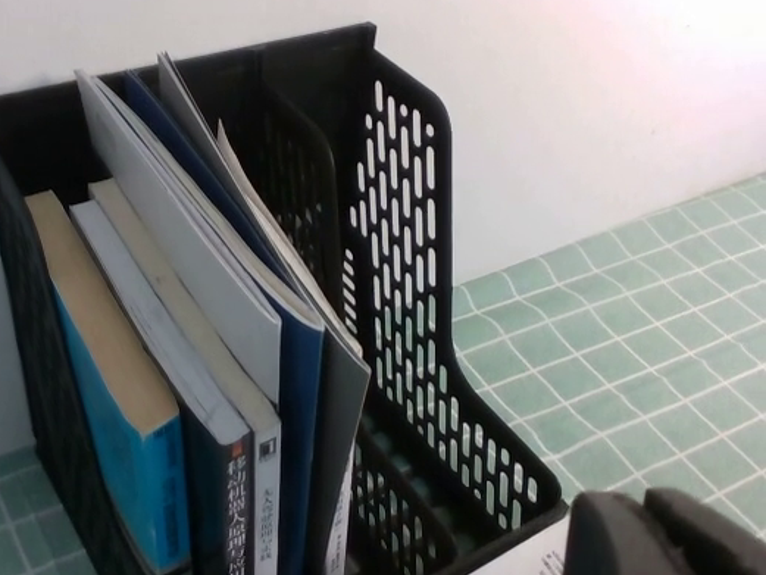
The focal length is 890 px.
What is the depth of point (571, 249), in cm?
87.2
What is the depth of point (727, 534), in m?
0.100
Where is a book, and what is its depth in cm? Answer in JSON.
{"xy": [130, 406], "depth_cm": 36.6}
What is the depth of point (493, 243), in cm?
80.9
